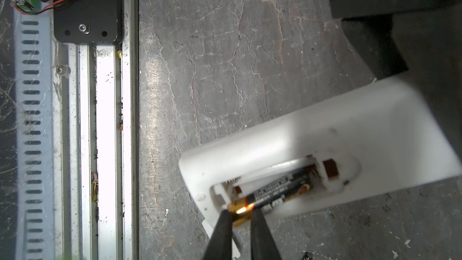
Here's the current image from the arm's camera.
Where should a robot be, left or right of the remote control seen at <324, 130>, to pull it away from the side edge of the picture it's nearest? Left
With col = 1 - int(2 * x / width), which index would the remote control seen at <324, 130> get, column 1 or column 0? Column 0
